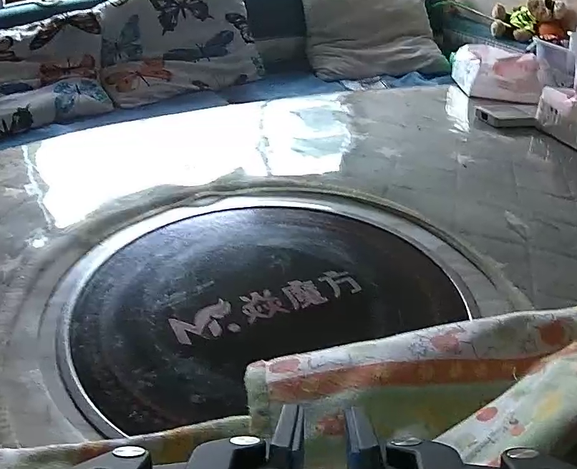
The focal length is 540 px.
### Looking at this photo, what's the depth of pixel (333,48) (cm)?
~205 cm

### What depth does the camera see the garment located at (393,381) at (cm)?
~21 cm

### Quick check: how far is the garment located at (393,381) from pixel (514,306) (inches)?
~5 in

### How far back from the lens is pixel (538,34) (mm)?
~1944 mm

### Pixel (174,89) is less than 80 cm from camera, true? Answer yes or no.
No

